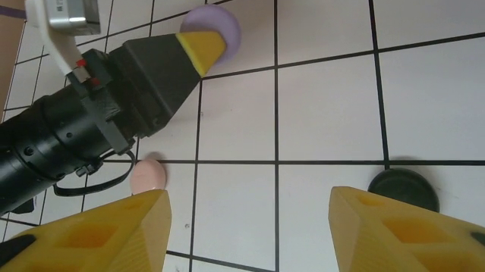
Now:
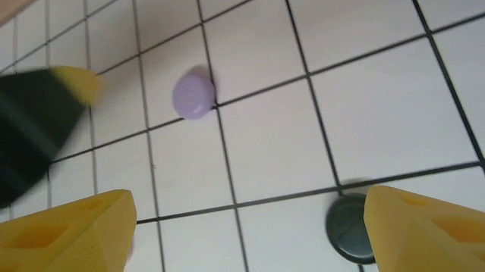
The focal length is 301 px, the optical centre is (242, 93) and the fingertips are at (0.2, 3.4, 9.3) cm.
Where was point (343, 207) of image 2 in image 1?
[388, 179]
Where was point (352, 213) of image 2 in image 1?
[397, 186]
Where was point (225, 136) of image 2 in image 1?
[278, 98]
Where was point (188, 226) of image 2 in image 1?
[225, 174]
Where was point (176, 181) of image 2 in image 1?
[220, 131]
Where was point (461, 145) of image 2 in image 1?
out of view
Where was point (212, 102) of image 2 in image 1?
[271, 63]
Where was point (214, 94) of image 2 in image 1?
[275, 54]
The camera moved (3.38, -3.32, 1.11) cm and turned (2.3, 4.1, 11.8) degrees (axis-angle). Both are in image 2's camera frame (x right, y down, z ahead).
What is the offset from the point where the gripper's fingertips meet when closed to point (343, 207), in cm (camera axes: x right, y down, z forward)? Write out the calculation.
Match in image 1: (388, 179)
Lens distortion: small
Without the rotation = (388, 179) rotated by (-2.3, -4.1, -11.8) degrees = (379, 160)
Shift in y = 160 - 207 = -47 px
Pixels from centre = 160 - 93 = 67 px
Depth = (focal length * move down - pixels from centre * move ahead) / shift = (301 * (-3.32) - 67 * 1.11) / (-47) = (-999.32 - 74.37) / (-47) = -1073.69 / (-47) = 22.8 cm
Right of the camera = (x - centre x) * depth / focal length = (343 - 242) * 22.8 / 301 = 7.7 cm
Down from the camera = (y - centre y) * depth / focal length = (207 - 93) * 22.8 / 301 = 8.6 cm
From the fingertips = (right, down, depth) - fingertips = (7.7, 8.6, 22.8) - (0.2, 3.4, 9.3) = (7.5, 5.2, 13.5) cm
Between the fingers? no
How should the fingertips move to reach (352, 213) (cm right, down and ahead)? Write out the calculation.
Match in image 1: (397, 186)
Lens distortion: small
Without the rotation = (397, 186) rotated by (-2.3, -4.1, -11.8) degrees = (389, 165)
Shift in y = 165 - 213 = -48 px
Pixels from centre = 165 - 93 = 72 px
Depth = (focal length * move down - pixels from centre * move ahead) / shift = (301 * (-3.32) - 72 * 1.11) / (-48) = (-999.32 - 79.92) / (-48) = -1079.24 / (-48) = 22.5 cm
Right of the camera: about 8.3 cm
Down from the camera: about 9.1 cm
From the fingertips = (right, down, depth) - fingertips = (8.3, 9.1, 22.5) - (0.2, 3.4, 9.3) = (8.1, 5.7, 13.2) cm
Between the fingers? no
